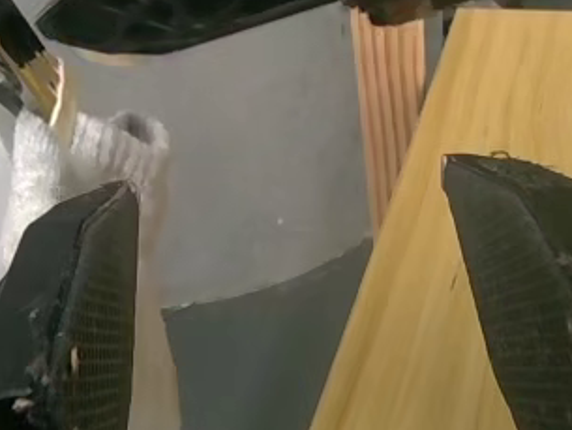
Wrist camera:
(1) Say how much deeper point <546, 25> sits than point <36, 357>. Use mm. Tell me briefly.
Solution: 430 mm behind.
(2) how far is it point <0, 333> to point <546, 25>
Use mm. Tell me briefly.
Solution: roughly 493 mm
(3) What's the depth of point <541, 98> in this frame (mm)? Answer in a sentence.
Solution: Its depth is about 441 mm.
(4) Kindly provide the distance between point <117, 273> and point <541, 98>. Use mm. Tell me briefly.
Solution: About 400 mm, straight-line.
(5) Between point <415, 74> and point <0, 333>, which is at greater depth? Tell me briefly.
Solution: Farther: point <415, 74>
